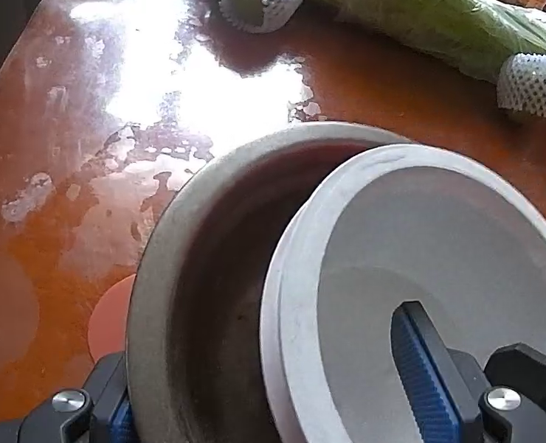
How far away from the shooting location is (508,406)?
0.073 m

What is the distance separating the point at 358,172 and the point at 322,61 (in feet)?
0.840

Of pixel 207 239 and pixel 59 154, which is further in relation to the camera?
pixel 59 154

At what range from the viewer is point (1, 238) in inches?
6.95

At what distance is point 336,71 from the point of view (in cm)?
33.1

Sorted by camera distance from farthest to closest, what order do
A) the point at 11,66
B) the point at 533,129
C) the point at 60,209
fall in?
the point at 533,129, the point at 11,66, the point at 60,209

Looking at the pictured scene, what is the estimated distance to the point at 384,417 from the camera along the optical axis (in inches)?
4.85

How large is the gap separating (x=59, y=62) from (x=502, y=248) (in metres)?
0.270

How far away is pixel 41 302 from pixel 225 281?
97 millimetres

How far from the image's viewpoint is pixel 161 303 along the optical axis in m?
0.096

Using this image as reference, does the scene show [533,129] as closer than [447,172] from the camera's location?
No

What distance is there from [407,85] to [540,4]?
0.346m

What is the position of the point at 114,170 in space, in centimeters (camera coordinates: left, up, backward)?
(8.0, 2.5, -21.8)

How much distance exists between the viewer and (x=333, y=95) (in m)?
0.310

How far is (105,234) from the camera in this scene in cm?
19.5

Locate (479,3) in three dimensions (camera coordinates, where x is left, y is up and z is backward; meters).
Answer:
(-0.182, 0.192, -0.338)

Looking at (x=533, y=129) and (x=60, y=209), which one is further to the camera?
(x=533, y=129)

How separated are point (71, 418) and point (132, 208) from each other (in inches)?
5.66

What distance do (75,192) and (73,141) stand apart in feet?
0.117

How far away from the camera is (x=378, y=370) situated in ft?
0.428

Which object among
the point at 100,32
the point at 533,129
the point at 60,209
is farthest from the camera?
the point at 533,129

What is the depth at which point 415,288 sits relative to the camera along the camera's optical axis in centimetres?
14.4

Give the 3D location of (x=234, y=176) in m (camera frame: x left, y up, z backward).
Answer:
(0.010, 0.012, -0.118)
